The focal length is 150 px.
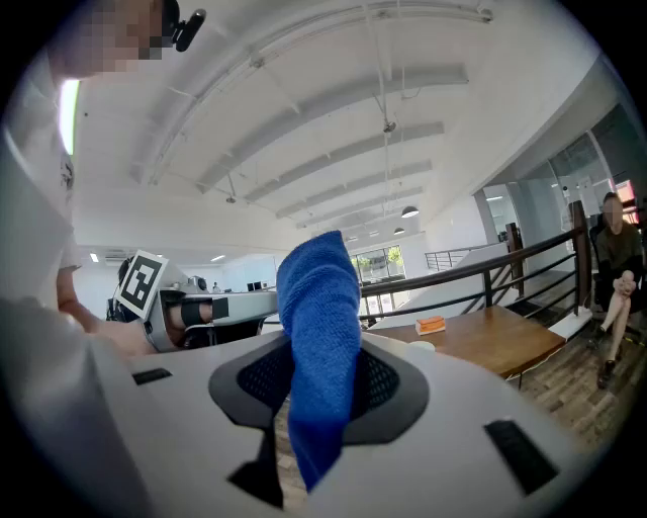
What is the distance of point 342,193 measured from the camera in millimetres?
4686

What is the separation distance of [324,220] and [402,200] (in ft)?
10.96

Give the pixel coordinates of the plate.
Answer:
(423, 345)

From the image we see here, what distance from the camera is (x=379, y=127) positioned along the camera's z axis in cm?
251.6

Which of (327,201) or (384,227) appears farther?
(384,227)

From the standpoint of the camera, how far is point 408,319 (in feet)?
7.40

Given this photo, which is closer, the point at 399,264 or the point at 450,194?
the point at 450,194

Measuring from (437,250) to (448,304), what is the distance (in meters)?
6.11

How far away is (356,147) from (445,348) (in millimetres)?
3878

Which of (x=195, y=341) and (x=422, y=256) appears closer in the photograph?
(x=195, y=341)

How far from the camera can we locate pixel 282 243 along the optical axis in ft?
19.29

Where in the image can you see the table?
[485, 339]

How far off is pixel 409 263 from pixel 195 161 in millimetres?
8791

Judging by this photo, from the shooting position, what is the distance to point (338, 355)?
7.3 centimetres

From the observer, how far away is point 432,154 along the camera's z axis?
10.464 feet

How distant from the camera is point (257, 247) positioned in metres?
4.74

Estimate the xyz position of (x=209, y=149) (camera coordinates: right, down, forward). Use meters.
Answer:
(-2.089, -1.989, 2.082)

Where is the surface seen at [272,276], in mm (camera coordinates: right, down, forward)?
(-2184, 850, 6380)

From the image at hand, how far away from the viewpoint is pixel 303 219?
6316 millimetres
